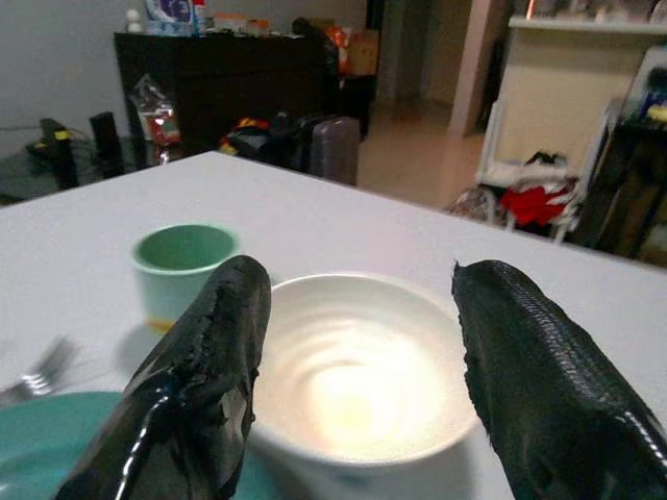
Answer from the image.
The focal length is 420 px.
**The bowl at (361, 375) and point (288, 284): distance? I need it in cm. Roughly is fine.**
8

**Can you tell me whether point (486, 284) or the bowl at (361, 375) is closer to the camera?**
point (486, 284)

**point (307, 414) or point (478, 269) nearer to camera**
point (478, 269)

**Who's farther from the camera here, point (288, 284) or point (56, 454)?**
point (288, 284)

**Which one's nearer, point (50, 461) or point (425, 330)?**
point (50, 461)

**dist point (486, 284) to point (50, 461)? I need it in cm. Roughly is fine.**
25

